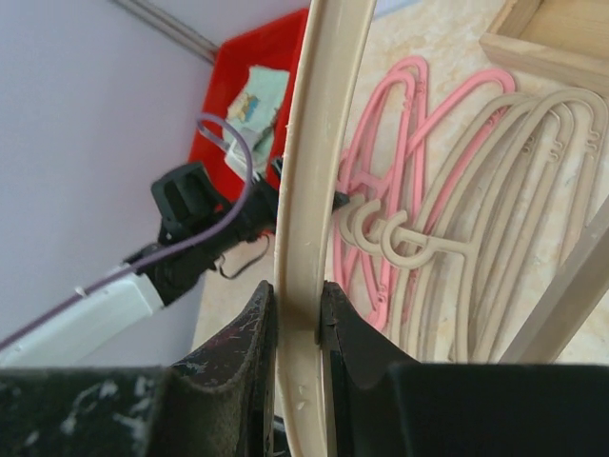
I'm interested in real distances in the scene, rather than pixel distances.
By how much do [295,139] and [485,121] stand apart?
50.1 centimetres

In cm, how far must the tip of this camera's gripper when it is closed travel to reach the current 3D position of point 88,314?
37.9

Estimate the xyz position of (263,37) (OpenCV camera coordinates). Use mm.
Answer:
(-85, -397, 859)

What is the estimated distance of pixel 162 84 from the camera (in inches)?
35.18

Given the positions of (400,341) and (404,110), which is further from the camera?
(404,110)

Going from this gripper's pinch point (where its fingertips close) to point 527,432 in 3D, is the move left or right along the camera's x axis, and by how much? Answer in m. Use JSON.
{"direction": "right", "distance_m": 0.016}

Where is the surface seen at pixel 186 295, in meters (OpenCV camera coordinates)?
(-0.256, 0.147, 0.908)

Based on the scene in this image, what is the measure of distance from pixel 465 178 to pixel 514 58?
6.19 inches

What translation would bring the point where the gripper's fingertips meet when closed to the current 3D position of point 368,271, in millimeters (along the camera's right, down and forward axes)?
(95, 43, 459)

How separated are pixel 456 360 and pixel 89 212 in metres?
0.68

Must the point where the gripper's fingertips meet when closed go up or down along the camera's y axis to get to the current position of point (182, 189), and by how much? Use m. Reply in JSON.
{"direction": "up", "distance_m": 0.068}

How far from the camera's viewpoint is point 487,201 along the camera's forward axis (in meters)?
0.50

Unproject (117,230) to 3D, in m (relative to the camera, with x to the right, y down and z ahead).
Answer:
(-0.368, 0.005, 0.819)

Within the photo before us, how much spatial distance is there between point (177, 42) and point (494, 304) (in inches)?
33.03

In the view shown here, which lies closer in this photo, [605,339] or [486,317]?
[605,339]

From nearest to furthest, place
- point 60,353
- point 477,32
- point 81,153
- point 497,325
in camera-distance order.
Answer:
point 60,353
point 497,325
point 477,32
point 81,153

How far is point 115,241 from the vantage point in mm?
828

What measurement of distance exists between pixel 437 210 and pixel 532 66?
0.21 m

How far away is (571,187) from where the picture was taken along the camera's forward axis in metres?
0.45

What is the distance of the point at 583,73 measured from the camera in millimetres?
435

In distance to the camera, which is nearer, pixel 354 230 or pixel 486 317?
pixel 486 317

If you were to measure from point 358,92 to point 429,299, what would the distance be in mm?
386

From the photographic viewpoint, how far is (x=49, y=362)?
0.42 metres

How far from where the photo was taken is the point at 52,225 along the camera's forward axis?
73.7cm

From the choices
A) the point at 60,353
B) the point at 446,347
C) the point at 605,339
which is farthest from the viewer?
the point at 446,347

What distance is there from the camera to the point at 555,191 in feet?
1.52

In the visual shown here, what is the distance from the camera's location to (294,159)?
11.3 cm
